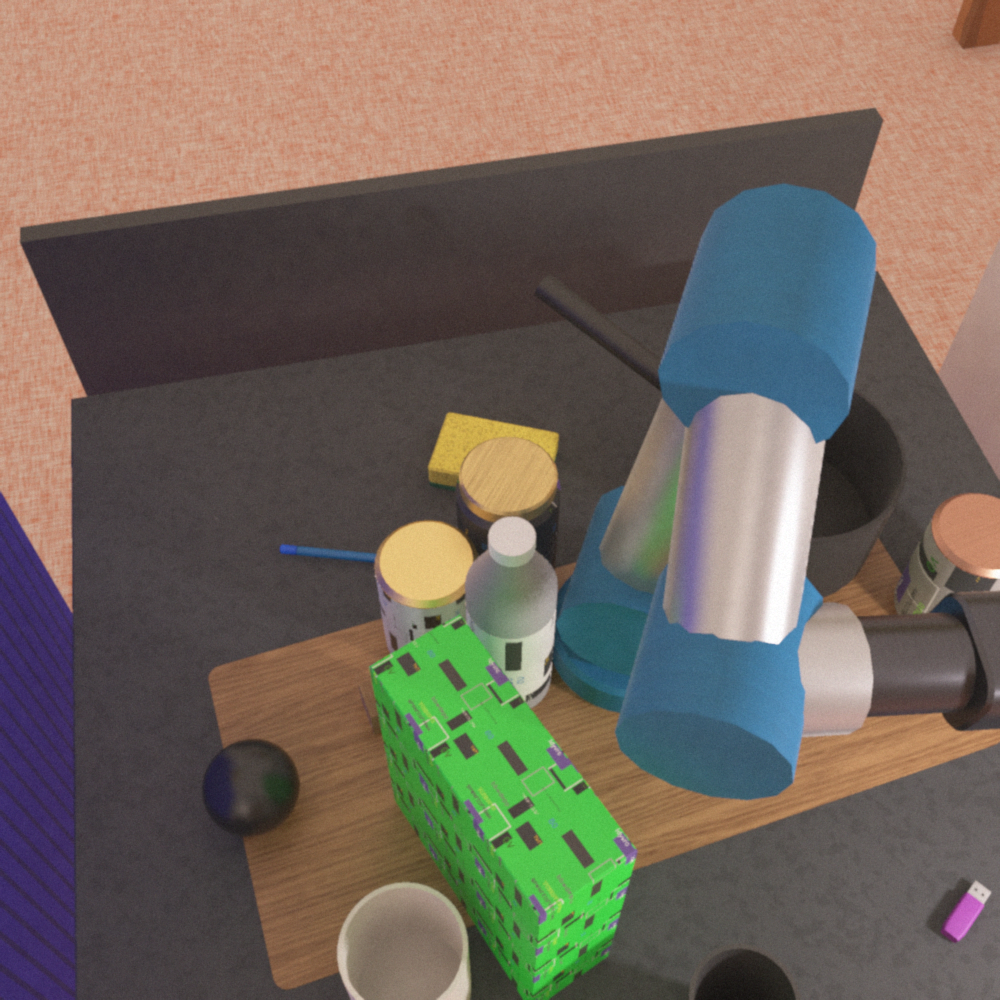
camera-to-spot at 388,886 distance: 0.713 meters
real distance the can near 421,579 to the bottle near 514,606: 0.087 meters
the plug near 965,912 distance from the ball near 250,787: 0.487 meters
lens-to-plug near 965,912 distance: 0.789 meters
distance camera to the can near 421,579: 0.823 meters
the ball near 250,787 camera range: 0.782 meters
